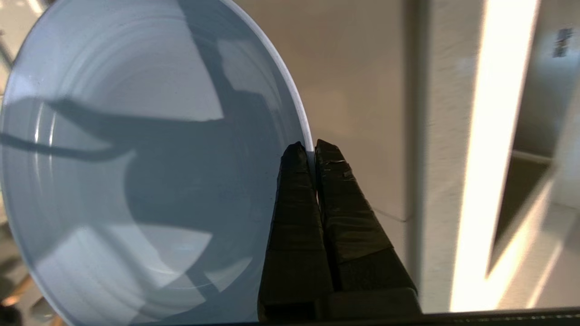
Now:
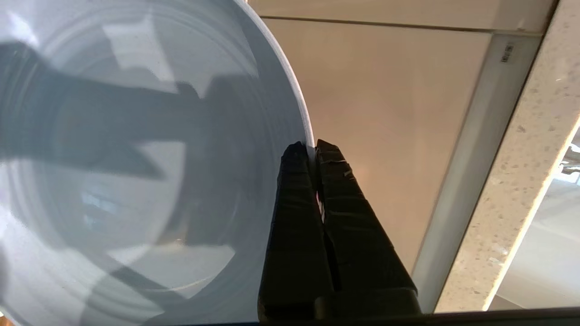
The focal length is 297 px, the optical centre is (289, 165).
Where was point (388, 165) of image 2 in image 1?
[346, 83]
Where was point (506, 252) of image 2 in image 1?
[463, 143]
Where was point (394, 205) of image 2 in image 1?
[362, 121]
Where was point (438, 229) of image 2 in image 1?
[401, 135]
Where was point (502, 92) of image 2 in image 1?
out of view
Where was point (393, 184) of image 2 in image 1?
[355, 102]
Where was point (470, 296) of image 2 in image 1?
[445, 196]
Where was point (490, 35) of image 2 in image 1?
out of view
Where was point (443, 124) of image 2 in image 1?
[373, 26]
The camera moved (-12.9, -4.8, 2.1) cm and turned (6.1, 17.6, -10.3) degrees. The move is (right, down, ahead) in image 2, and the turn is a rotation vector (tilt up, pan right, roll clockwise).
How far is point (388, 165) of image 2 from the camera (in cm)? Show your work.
In image 1: (346, 83)
Lens distortion: small
Without the rotation = (346, 83) rotated by (-6.1, -17.6, 10.3) degrees = (265, 120)
Disparity in x = 265 - 388 = -123 px
Pixels from centre = 265 - 289 = -24 px
Depth = (focal length * move right - pixels from centre * move ahead) / disparity = (297 * (-12.9) - (-24) * 2.1) / (-123) = (-3831.3 - (-50.4)) / (-123) = -3780.9 / (-123) = 30.7 cm
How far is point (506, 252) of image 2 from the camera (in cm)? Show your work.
In image 1: (463, 143)
Lens distortion: small
Without the rotation = (463, 143) rotated by (-6.1, -17.6, 10.3) degrees = (355, 196)
Disparity in x = 355 - 506 = -151 px
Pixels from centre = 355 - 289 = 66 px
Depth = (focal length * move right - pixels from centre * move ahead) / disparity = (297 * (-12.9) - 66 * 2.1) / (-151) = (-3831.3 - 138.6) / (-151) = -3969.9 / (-151) = 26.3 cm
